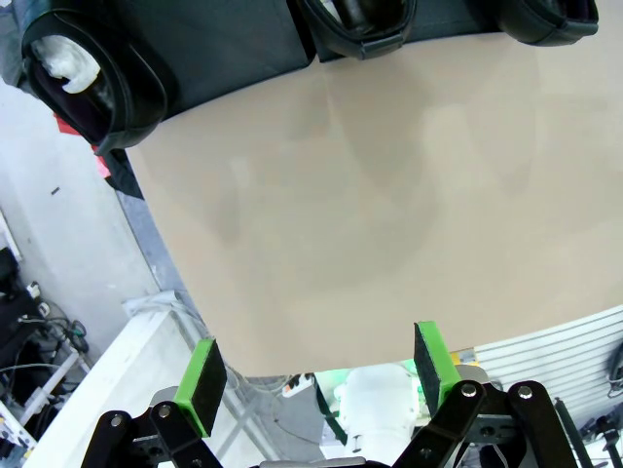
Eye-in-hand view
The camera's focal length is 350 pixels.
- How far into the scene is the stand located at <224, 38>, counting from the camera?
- The camera is 25.1 cm from the stand located at <224, 38>.
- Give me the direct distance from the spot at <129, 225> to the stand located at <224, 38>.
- The distance is about 148.3 cm.
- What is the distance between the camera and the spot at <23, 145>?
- About 140.0 cm from the camera.
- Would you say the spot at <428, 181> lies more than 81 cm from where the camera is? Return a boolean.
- false
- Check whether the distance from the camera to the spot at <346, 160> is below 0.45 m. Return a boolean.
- true
